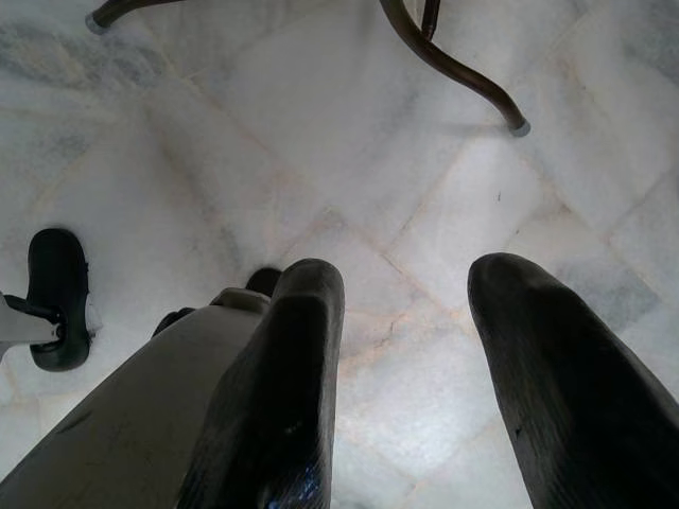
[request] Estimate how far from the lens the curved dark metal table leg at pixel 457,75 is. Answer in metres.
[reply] 0.543 m
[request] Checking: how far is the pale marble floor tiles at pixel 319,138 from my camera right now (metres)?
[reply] 0.629 m
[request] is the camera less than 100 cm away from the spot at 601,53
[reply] yes
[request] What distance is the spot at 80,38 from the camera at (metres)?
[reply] 0.601 m
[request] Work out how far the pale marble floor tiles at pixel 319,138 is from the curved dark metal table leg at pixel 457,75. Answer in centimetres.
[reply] 20.7 cm
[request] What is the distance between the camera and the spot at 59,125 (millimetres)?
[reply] 602 mm
